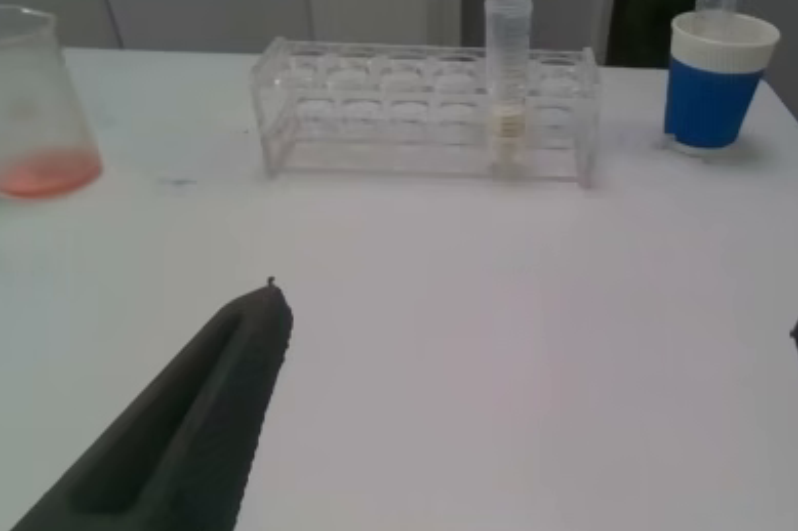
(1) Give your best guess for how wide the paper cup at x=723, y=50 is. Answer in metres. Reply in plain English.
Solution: The estimated width of the paper cup at x=723, y=50 is 0.063 metres.
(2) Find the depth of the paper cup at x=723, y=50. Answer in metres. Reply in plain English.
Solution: The z-distance from the camera to the paper cup at x=723, y=50 is 0.467 metres.
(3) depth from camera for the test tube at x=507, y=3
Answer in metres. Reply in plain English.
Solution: The distance from the camera to the test tube at x=507, y=3 is 0.432 metres.
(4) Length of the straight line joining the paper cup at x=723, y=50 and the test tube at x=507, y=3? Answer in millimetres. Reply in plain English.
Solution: The actual distance between the paper cup at x=723, y=50 and the test tube at x=507, y=3 is close to 158 millimetres.
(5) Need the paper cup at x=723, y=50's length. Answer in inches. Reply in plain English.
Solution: A ruler laid along the paper cup at x=723, y=50 would read about 3.8 inches.
